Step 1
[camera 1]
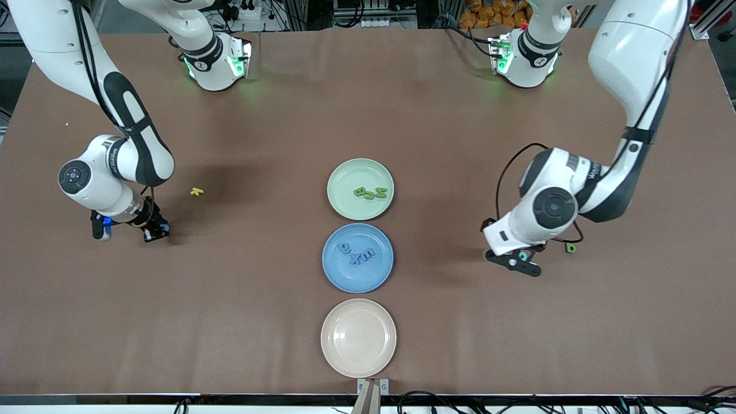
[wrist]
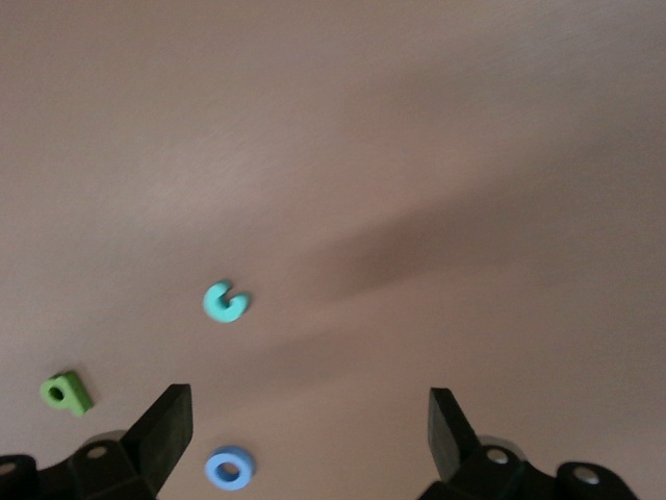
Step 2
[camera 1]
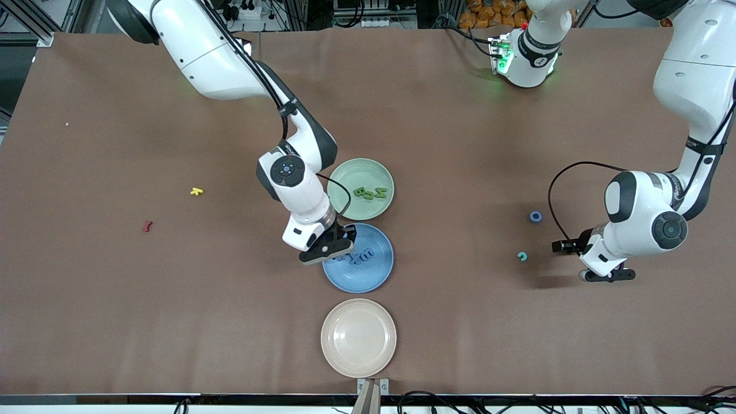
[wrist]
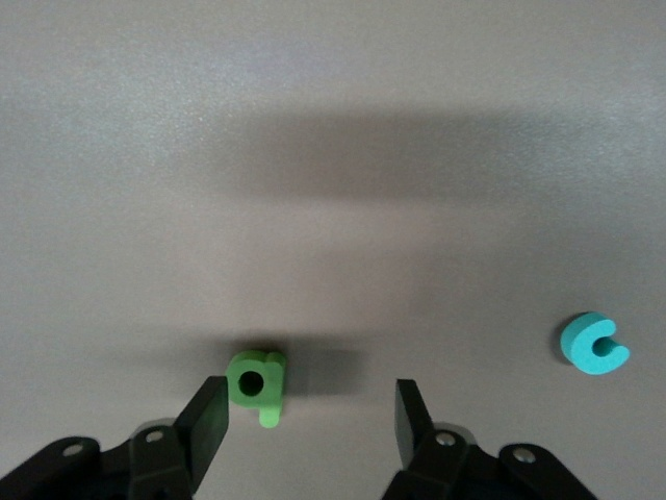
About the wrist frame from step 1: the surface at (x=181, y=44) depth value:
8.9 in
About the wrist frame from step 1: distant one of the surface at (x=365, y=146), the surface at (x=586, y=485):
the surface at (x=365, y=146)
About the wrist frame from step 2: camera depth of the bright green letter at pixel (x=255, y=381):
6.9 in
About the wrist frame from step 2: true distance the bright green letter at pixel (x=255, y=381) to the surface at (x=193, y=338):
1.3 in
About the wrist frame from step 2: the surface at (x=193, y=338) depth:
6.7 in
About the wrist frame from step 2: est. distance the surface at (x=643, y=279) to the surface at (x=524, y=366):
2.4 in
